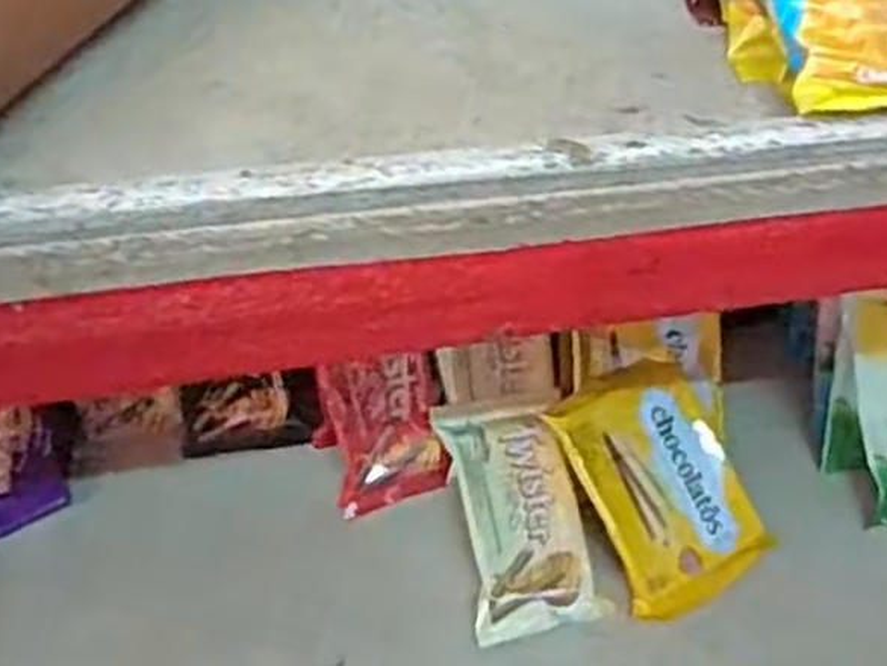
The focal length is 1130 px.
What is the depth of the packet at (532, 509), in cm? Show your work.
Edge pixels: (486, 402), (546, 630)
Actual size ≈ 13.6 cm
Size in pixels = sqrt((546 - 486)^2 + (630 - 402)^2) = 236 px
Distance from the camera = focal length * actual size / size in pixels = 1130 * 13.6 / 236 = 65.1 cm
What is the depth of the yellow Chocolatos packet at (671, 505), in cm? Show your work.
Edge pixels: (599, 377), (710, 600)
Actual size ≈ 14.4 cm
Size in pixels = sqrt((710 - 599)^2 + (600 - 377)^2) = 249 px
Distance from the camera = focal length * actual size / size in pixels = 1130 * 14.4 / 249 = 65.3 cm
